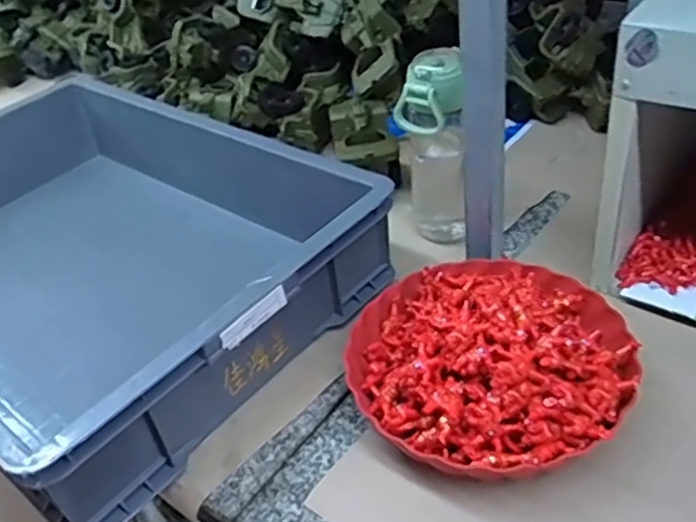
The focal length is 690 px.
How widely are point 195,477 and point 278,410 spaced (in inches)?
4.12

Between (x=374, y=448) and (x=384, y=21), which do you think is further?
(x=384, y=21)

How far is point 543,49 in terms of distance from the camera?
97.3 cm

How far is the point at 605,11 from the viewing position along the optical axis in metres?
1.371

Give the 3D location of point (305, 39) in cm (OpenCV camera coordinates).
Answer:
(-6.7, -35.1, 109.5)

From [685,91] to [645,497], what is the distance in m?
0.322

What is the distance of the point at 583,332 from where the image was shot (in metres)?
0.651

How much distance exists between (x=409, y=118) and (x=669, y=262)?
1.017 feet

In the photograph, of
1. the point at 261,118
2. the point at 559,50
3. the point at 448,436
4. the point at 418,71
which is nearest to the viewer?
the point at 448,436

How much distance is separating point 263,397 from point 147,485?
133mm

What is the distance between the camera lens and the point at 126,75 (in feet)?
3.893

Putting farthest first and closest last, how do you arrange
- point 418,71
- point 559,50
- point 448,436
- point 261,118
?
point 261,118 → point 559,50 → point 418,71 → point 448,436

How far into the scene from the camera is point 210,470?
0.596 meters

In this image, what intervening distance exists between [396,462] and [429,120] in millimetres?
349

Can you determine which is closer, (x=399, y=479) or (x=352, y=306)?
(x=399, y=479)

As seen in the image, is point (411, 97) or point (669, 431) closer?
point (669, 431)

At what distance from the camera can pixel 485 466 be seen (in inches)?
20.45

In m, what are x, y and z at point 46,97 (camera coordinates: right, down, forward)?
(-0.439, -0.238, 1.007)

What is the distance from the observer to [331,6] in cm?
106.6

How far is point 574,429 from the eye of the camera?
1.718 ft

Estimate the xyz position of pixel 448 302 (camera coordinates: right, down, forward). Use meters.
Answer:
(0.093, 0.038, 0.637)

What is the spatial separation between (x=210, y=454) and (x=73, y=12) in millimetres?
1171

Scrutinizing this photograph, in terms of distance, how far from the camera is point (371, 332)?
67.1cm
